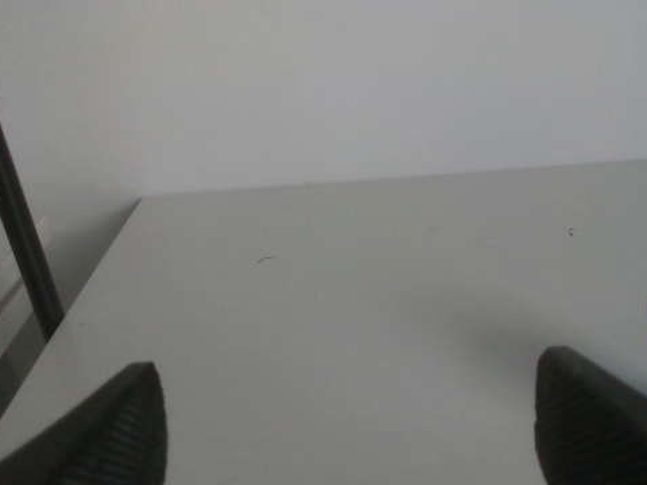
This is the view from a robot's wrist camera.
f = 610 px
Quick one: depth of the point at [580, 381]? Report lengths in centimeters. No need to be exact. 10 centimeters.
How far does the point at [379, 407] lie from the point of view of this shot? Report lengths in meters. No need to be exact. 0.35 meters.
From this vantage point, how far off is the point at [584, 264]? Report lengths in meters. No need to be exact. 0.48 meters.
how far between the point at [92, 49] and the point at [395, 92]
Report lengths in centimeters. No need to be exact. 30 centimeters.
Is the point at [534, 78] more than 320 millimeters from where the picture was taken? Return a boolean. True
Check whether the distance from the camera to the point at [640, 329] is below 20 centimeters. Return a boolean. False
